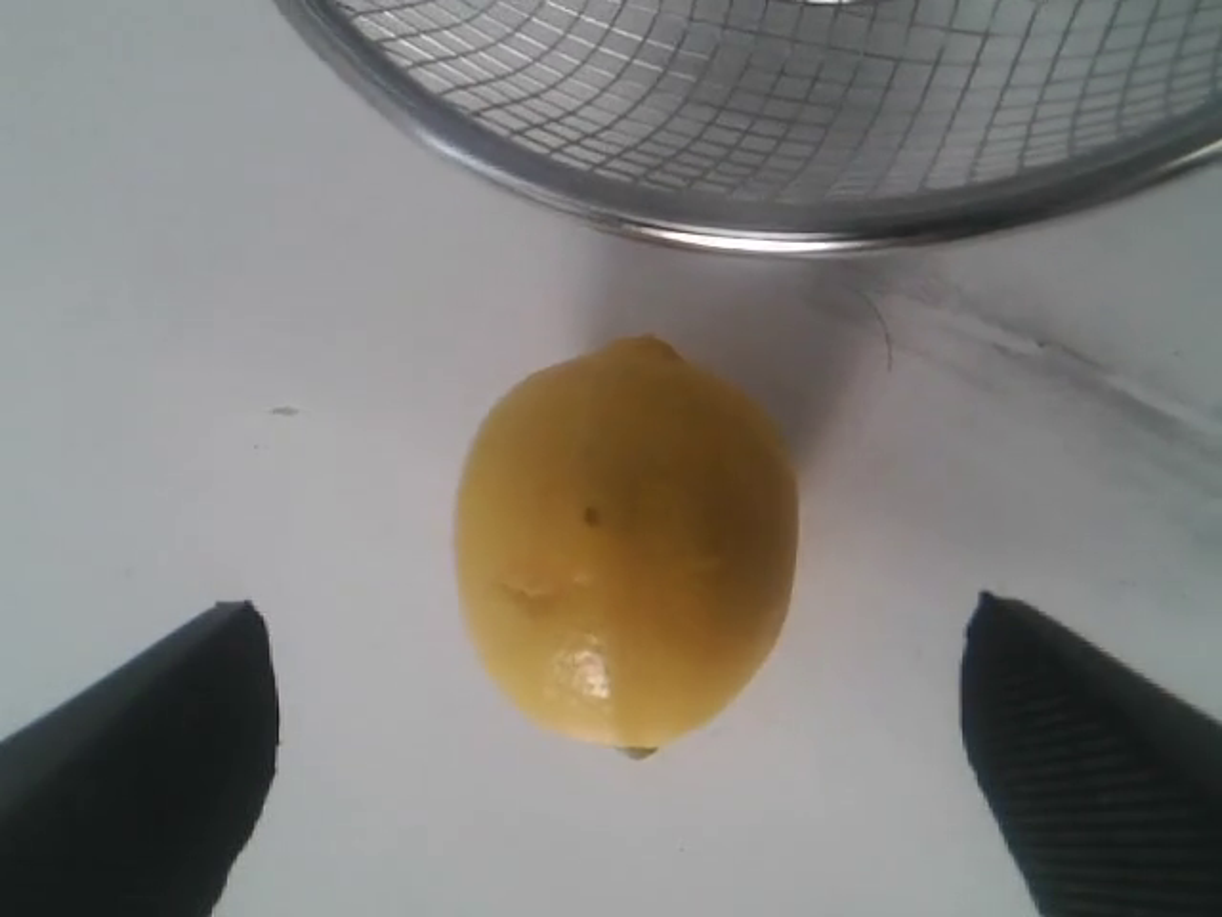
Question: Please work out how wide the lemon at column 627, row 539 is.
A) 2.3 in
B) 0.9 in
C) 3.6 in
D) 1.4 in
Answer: A

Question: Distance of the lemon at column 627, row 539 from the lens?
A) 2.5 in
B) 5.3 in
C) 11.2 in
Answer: B

